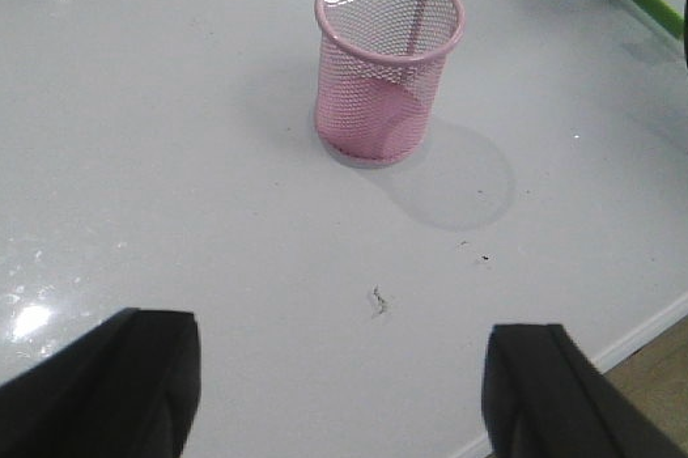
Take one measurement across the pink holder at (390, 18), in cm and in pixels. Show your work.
Physical size: about 7.4 cm
Edge pixels: (322, 39), (437, 83)
Size in pixels = sqrt((437 - 322)^2 + (83 - 39)^2) = 123 px
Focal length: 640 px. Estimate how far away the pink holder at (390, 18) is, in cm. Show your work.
Depth = focal length * physical size / size in pixels = 640 * 7.4 / 123 = 38.5 cm
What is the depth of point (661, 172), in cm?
46.1
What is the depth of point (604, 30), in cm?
54.3
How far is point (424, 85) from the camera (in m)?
0.39
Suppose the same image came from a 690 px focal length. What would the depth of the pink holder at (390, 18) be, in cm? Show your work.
Depth = focal length * physical size / size in pixels = 690 * 7.4 / 123 = 41.5 cm
